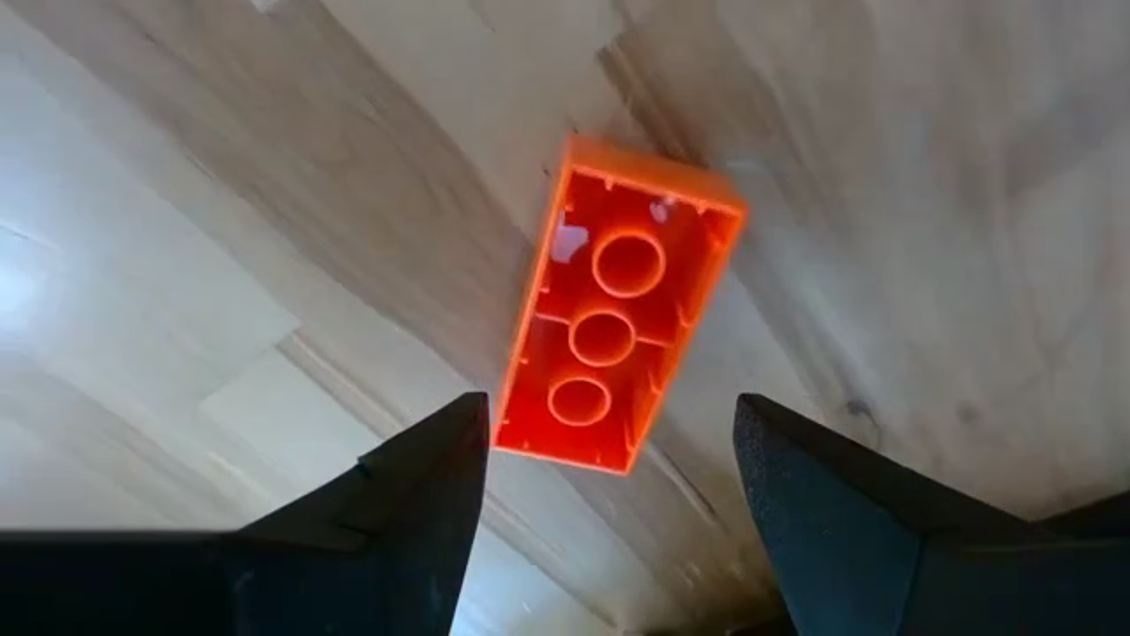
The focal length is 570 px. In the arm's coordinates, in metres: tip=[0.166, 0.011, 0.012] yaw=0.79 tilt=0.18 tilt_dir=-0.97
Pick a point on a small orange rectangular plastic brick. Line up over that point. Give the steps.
Small orange rectangular plastic brick: pixel (613, 308)
Spot straight below the gripper: (619, 377)
Offset right in the image ~ -0.002 m
Offset up in the image ~ 0.019 m
Image right, in the arm's axes = (cos(yaw), sin(yaw)) = (cos(0.79), sin(0.79)) = (0.704, 0.710)
Image up, in the arm's axes = (-sin(yaw), cos(yaw)) = (-0.710, 0.704)
Move = offset right * image right + offset up * image up = -0.002 * (0.704, 0.710) + 0.019 * (-0.710, 0.704) = (-0.015, 0.012) m
Target = tip + move = (0.166, 0.011) + (-0.015, 0.012) = (0.151, 0.023) m
Length of the move = sqrt((-0.015)**2 + 0.012**2) = 0.019 m
Lined up before moving (within 0.02 m)? 0.019 < 0.02, so yes
